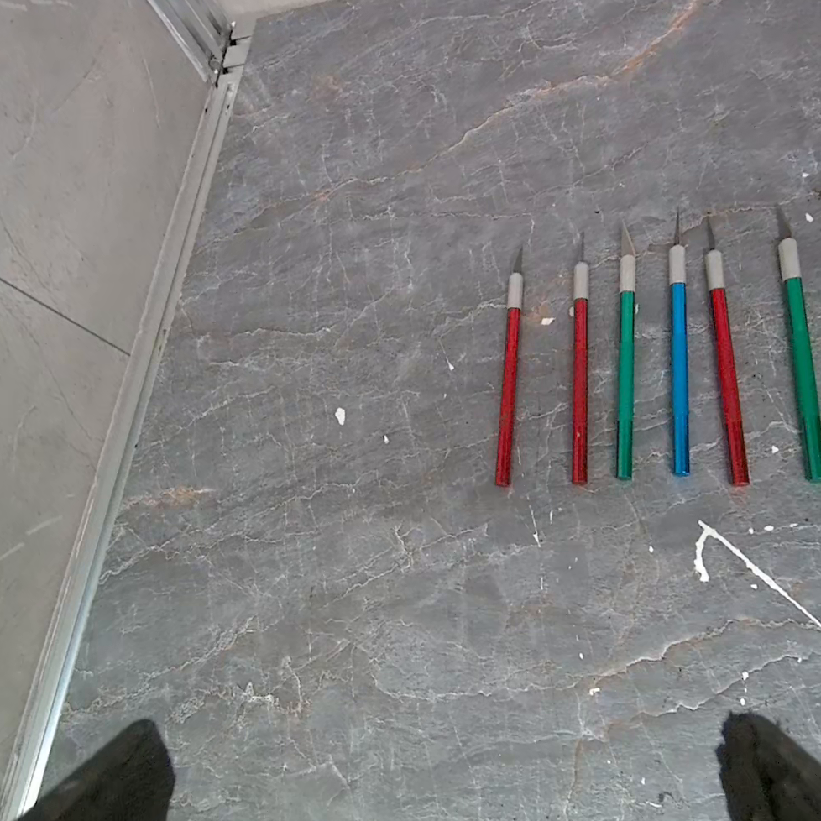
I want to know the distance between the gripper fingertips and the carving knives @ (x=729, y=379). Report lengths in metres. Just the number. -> 0.233
